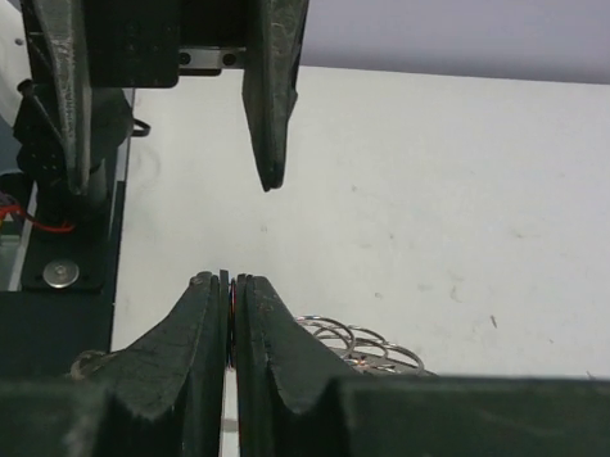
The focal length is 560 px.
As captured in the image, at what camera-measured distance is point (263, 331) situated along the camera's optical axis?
10.1 centimetres

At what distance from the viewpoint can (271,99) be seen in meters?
0.182

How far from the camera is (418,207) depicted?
2.033ft

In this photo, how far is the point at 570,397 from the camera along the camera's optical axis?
0.035 meters

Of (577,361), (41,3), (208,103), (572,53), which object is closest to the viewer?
(41,3)

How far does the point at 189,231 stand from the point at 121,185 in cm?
9.0

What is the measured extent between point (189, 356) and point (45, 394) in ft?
0.188

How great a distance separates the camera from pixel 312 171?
622 millimetres

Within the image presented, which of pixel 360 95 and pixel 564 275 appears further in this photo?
pixel 360 95

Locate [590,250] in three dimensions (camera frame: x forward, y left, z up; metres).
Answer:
(0.632, -0.302, -0.024)

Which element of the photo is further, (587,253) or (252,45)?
(587,253)

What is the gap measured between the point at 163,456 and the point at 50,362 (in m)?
0.413

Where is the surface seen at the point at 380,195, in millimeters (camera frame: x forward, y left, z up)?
(620, -80, 36)

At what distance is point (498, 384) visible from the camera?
3.5 cm

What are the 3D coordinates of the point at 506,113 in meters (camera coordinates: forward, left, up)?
(0.769, -0.264, 0.153)

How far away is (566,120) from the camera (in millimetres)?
788

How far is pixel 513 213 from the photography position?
64.5 centimetres

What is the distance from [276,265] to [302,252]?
3.1 centimetres

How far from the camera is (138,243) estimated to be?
0.511 m

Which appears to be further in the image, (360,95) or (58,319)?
(360,95)

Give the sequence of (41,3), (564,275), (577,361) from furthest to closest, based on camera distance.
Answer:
(564,275), (577,361), (41,3)

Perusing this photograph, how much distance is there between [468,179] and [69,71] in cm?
56.6

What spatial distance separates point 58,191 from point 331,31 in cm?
44.1
